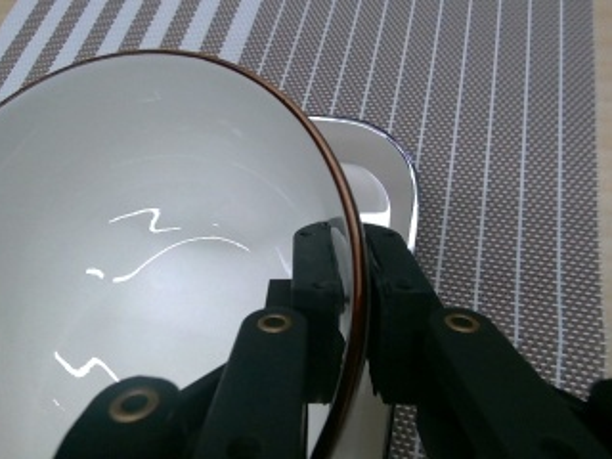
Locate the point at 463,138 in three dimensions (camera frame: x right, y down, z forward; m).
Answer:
(0.062, -0.036, 0.164)

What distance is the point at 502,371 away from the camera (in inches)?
2.20

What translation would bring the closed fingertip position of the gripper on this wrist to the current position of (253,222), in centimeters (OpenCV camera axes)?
(-2.5, -0.8, 1.6)

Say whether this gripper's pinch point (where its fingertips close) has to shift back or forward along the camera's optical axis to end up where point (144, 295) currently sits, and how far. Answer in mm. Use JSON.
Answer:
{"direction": "forward", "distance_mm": 18}

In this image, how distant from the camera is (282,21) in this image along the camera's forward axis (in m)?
0.205

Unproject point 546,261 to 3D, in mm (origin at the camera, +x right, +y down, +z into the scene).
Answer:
(82, 11, 141)

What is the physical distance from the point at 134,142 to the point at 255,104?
0.037 m

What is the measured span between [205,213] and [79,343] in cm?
5.3

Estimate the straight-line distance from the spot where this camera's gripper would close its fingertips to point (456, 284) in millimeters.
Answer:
53

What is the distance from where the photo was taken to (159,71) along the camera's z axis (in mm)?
92

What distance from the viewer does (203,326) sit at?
0.409 ft

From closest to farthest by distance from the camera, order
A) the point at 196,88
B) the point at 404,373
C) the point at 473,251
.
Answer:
the point at 404,373 → the point at 196,88 → the point at 473,251

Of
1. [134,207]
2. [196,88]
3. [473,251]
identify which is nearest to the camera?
[196,88]

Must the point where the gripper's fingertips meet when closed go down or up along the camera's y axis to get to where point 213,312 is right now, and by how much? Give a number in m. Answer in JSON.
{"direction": "down", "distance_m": 0.019}

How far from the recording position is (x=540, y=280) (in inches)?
5.46

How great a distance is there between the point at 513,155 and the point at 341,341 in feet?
0.405

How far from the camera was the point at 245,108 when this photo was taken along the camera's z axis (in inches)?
3.70

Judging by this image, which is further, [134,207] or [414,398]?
[134,207]

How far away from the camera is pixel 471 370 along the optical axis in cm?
5.7

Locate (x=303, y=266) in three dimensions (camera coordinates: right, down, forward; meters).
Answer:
(-0.001, 0.007, 0.077)

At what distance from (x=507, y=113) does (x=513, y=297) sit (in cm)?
7.6

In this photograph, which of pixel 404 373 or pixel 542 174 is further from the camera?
pixel 542 174

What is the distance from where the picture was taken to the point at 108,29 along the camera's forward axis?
0.222m

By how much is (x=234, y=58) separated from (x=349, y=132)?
8.3 cm

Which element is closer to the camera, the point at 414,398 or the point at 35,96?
the point at 414,398

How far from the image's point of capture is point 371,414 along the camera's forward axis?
0.318ft

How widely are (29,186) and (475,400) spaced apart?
11.2cm
